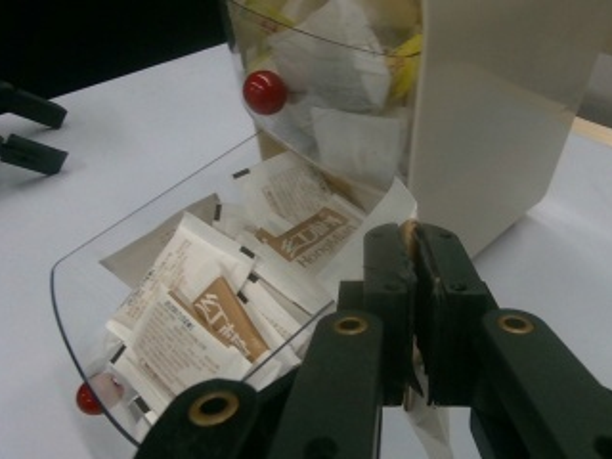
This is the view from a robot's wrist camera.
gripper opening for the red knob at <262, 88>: 1.6cm.
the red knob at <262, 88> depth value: 16.0cm.
